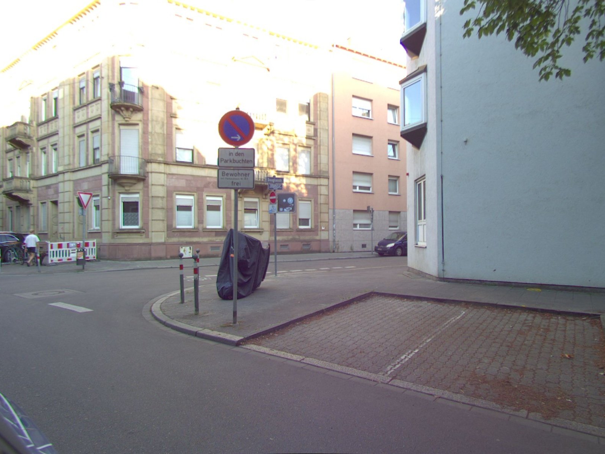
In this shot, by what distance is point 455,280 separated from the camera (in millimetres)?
9660

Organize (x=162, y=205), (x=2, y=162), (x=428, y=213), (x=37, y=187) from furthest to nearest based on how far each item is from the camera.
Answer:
1. (x=2, y=162)
2. (x=37, y=187)
3. (x=162, y=205)
4. (x=428, y=213)

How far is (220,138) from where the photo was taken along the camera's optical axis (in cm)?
582

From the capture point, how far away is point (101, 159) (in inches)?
805

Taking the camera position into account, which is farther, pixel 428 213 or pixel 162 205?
pixel 162 205

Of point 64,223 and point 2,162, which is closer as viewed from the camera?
point 64,223

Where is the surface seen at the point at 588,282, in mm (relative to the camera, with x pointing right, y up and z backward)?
(6187, -1162, -7994)

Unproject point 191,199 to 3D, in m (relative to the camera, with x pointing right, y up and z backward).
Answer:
(-6.25, 1.49, -21.46)

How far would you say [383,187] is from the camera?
28.7 meters

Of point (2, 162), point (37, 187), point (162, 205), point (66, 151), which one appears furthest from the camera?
point (2, 162)

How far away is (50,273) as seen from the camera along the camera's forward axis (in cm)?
1600

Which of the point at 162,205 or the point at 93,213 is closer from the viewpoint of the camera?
the point at 162,205

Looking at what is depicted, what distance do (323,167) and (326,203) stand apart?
2.42 m

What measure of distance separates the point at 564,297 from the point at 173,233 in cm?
1810

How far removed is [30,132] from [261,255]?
25.3 m

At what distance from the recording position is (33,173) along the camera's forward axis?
26140mm

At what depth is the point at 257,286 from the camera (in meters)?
9.25

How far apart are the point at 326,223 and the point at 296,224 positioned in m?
2.30

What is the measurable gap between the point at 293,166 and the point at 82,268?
1339 centimetres

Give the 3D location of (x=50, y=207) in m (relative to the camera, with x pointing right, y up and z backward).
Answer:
(-16.28, 1.24, -24.93)

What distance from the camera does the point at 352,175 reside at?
89.3 ft

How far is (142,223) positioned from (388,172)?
58.8 feet

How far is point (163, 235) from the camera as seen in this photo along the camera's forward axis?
66.8ft
